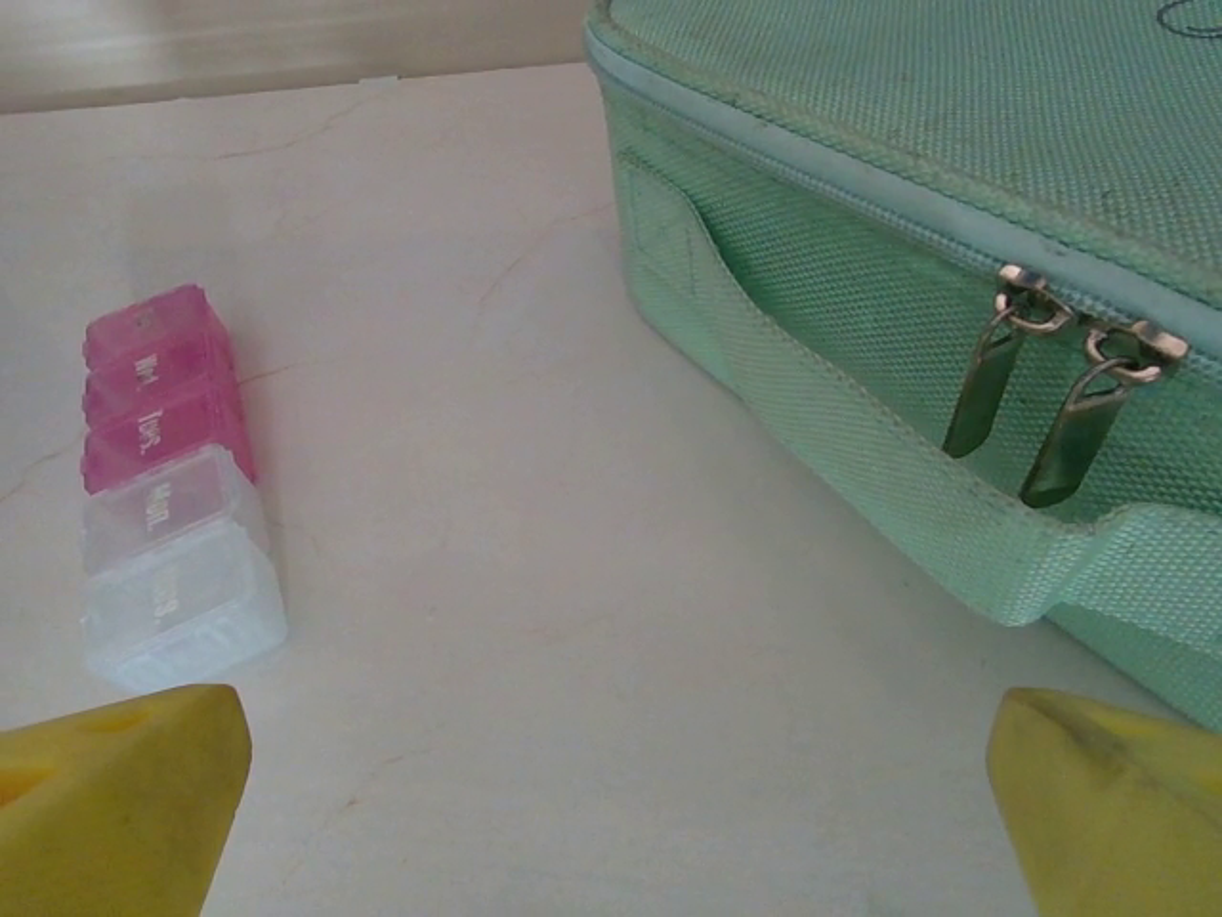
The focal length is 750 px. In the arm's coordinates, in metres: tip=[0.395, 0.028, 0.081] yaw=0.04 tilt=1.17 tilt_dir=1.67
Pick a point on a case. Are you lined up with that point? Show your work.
Case: pixel (860, 228)
Spot straight below the gripper: (662, 858)
Error right in the picture ≈ 0.047 m
Error up in the picture ≈ 0.090 m
Picture right, in the arm's axes = (cos(yaw), sin(yaw)) = (cos(0.04), sin(0.04)) = (0.999, 0.040)
Picture up, in the arm's axes = (-sin(yaw), cos(yaw)) = (-0.040, 0.999)
Move = error right · picture right + error up · picture up = 0.047 · (0.999, 0.040) + 0.090 · (-0.040, 0.999) = (0.043, 0.092) m
New position = tip + move = (0.395, 0.028) + (0.043, 0.092) = (0.438, 0.120) m
Length of the move = √(0.043² + 0.092²) = 0.102 m
Lined up (within 0.02 m)? 0.102 ≥ 0.02, so no
